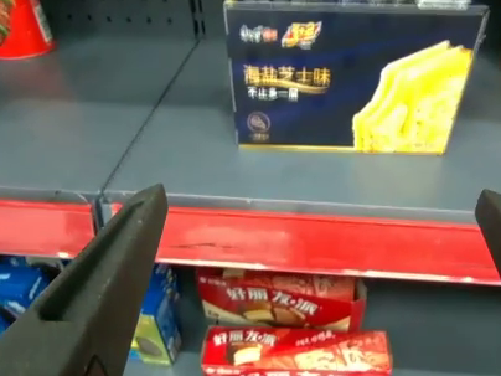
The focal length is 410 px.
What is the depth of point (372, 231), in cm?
27.2
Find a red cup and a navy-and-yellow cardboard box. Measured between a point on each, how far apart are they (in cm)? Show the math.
Red cup: pixel (4, 9), depth ≈ 39.8 cm
Navy-and-yellow cardboard box: pixel (351, 62), depth ≈ 28.0 cm
Difference in the image plane ≈ 34.1 cm
Depth difference = 39.8 − 28.0 = 11.8 cm
Straight-line distance = √(difference in the image plane² + depth difference²) = √(34.1² + 11.8²) = 36.1 cm
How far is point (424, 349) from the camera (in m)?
0.631
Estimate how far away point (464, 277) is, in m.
0.276
